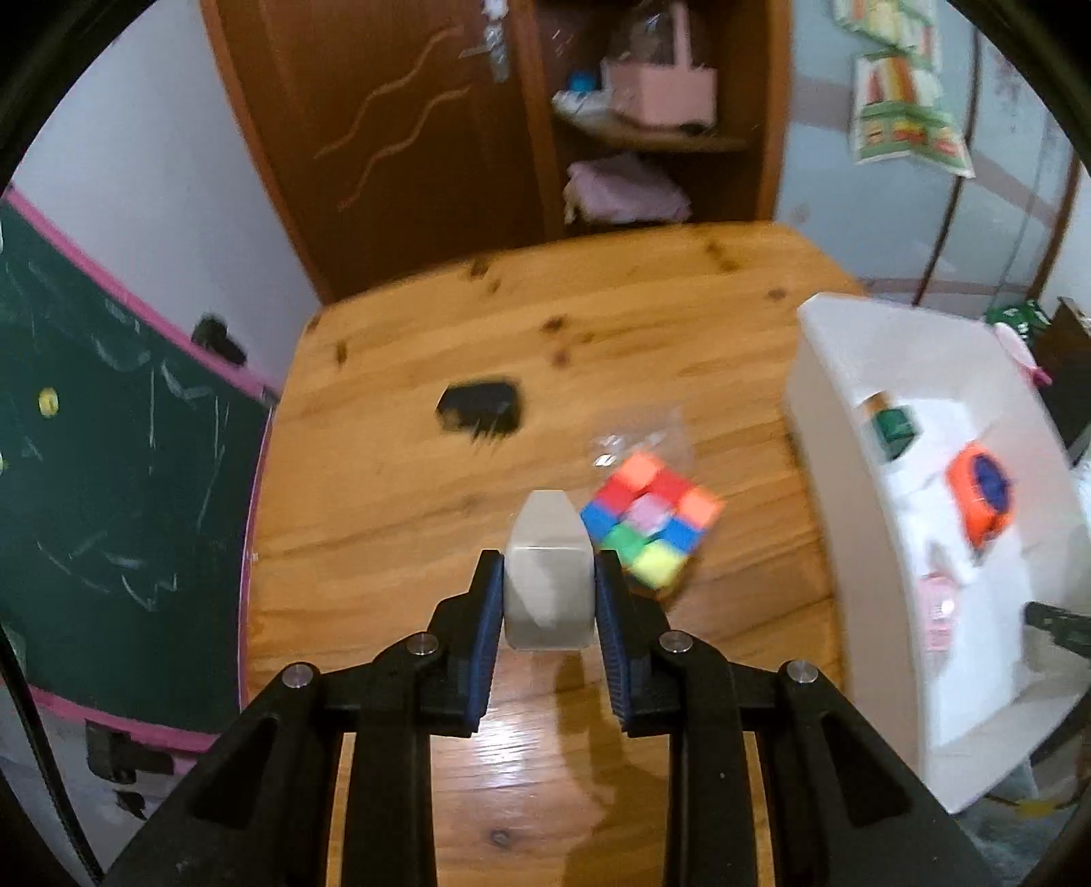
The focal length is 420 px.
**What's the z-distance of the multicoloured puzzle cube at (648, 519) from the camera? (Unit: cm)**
19.8

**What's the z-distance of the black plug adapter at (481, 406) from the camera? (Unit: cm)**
29.5

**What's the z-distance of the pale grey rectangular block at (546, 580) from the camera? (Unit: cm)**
12.0

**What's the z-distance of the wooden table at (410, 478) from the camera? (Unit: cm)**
29.8

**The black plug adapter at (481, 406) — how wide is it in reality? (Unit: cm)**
4.0

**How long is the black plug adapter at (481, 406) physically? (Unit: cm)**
6.3

